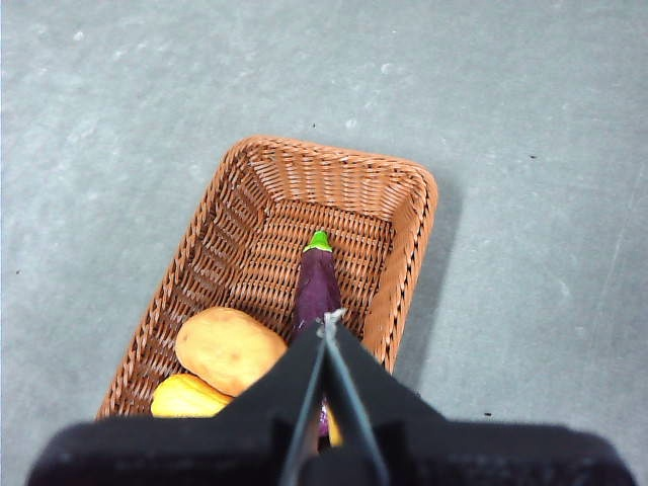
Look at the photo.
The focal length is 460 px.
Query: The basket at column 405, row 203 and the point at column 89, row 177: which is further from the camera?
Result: the point at column 89, row 177
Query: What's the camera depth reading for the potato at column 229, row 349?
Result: 32.6 cm
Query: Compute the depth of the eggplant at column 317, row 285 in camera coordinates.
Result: 36.5 cm
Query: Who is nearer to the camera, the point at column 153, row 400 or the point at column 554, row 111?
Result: the point at column 153, row 400
